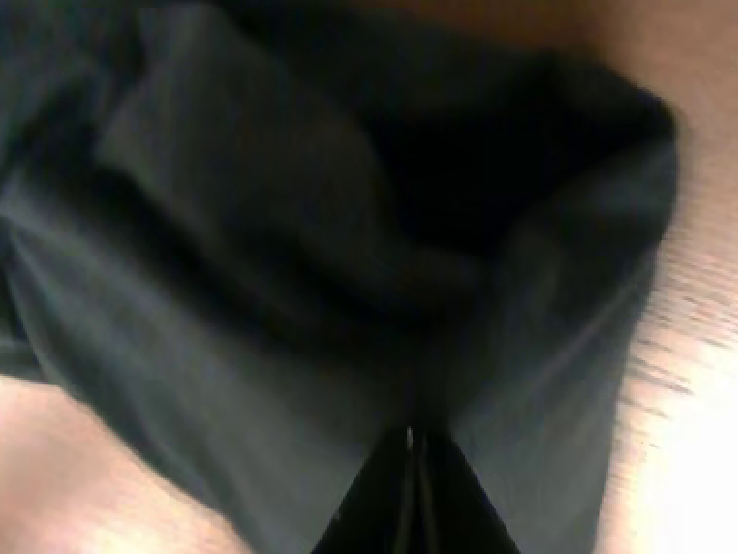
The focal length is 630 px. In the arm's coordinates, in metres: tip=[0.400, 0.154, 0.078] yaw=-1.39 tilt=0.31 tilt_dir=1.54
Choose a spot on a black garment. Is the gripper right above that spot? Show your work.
Black garment: at (272, 214)
Where the gripper would land: (505, 267)
Error right in the picture ≈ -0.063 m
Error up in the picture ≈ 0.010 m
Picture right, in the arm's axes = (cos(yaw), sin(yaw)) = (cos(-1.39), sin(-1.39)) = (0.180, -0.984)
Picture up, in the arm's axes = (-sin(yaw), cos(yaw)) = (0.984, 0.180)
Move = error right × picture right + error up × picture up = -0.063 × (0.180, -0.984) + 0.010 × (0.984, 0.180) = (-0.001, 0.064) m
Target = tip + move = (0.400, 0.154) + (-0.001, 0.064) = (0.399, 0.218) m
Length of the move = √((-0.001)² + 0.064²) = 0.064 m
Lined up (within 0.02 m)? 0.064 ≥ 0.02, so no
